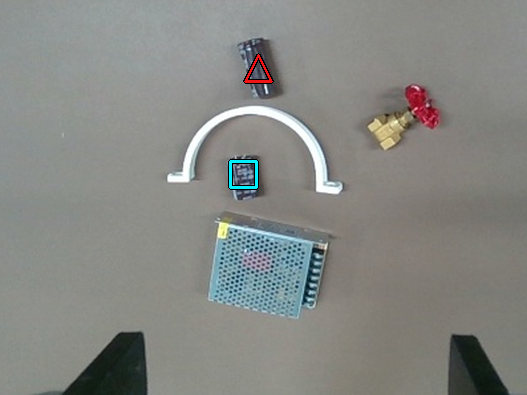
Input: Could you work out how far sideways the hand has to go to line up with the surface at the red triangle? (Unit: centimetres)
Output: left: 6.7 cm
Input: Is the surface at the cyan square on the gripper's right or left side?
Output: left
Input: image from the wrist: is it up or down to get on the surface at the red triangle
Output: up
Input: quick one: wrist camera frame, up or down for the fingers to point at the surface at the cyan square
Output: up
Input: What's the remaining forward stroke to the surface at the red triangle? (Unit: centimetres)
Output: 40.4 cm
